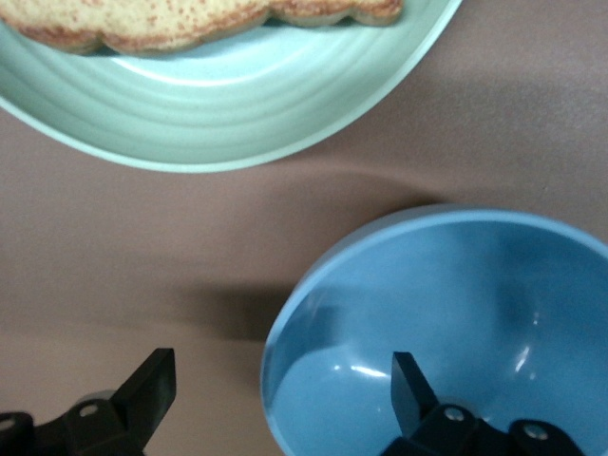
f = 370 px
In the picture from the camera on the wrist, what's the up/down difference between the plate at pixel (243, 100) and the gripper's direction line (m)? up 0.114
Please tell me how far I should go up or down in the end effector's frame to center on the blue bowl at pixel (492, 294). (in m) up 0.035
Should the hand be moved left or right to match up with the blue bowl? right
Camera view: the plate at pixel (243, 100) left or right of the gripper? left
